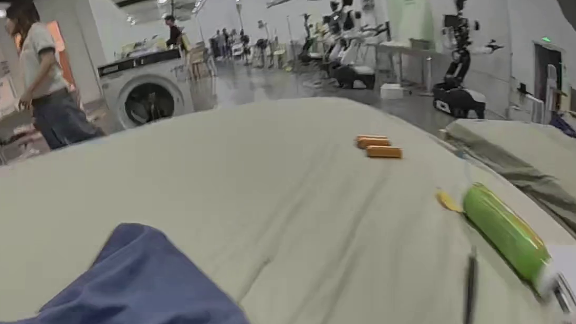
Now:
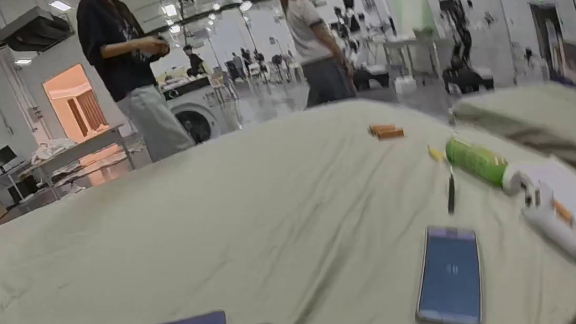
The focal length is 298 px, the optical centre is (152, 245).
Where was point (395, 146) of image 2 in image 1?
[390, 174]
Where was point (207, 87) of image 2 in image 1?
[177, 60]
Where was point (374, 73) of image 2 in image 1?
[360, 73]
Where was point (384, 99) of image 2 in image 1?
[370, 103]
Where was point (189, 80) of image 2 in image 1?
[159, 50]
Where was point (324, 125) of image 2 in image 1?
[302, 124]
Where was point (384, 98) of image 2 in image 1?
[369, 102]
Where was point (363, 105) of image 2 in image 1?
[350, 106]
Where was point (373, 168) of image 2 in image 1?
[360, 206]
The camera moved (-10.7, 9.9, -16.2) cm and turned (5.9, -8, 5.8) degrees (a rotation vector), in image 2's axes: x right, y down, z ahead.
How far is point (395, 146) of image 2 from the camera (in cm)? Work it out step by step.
Match in image 1: (390, 174)
Lens distortion: too large to triangulate
Estimated depth: about 50.1 cm
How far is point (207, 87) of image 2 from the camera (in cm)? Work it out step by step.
Match in image 1: (177, 60)
Lens distortion: too large to triangulate
Estimated depth: about 201.5 cm
